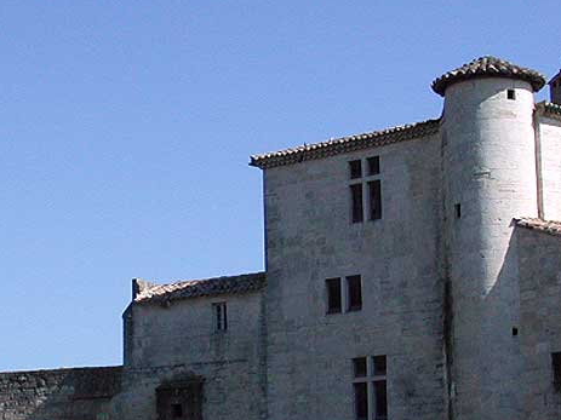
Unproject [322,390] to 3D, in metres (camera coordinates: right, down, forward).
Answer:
(1.00, 4.26, 36.83)

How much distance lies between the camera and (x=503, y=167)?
34.2 metres

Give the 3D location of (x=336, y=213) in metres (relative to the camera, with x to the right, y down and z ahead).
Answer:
(1.32, 0.09, 37.46)

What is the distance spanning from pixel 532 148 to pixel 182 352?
34.5ft

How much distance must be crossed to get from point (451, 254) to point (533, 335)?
294 cm

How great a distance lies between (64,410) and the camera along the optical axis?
39.5 metres

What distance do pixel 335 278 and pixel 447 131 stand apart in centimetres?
464

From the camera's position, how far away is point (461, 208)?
3456cm

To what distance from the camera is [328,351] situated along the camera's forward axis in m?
36.9

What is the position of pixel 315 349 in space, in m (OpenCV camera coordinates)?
(0.83, 3.31, 37.10)

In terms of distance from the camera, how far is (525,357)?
108ft

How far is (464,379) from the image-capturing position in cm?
3417

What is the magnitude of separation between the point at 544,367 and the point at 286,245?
26.0 feet

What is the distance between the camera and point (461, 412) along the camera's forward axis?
112ft

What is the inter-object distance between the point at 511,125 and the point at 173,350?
1074 cm

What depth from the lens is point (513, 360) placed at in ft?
109

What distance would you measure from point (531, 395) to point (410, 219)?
5460mm

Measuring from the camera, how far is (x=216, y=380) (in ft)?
127
